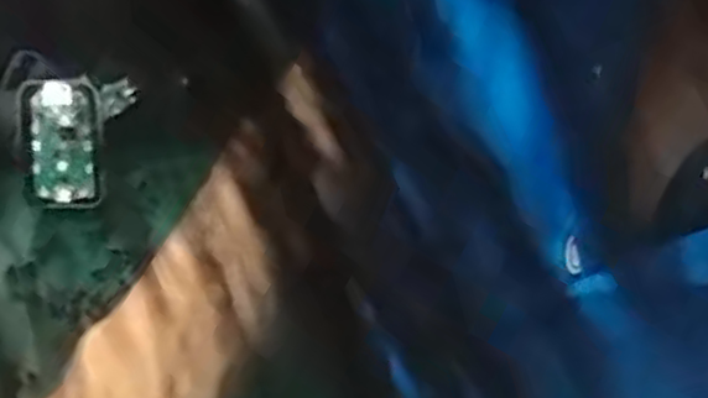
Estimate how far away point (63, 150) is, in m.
0.47
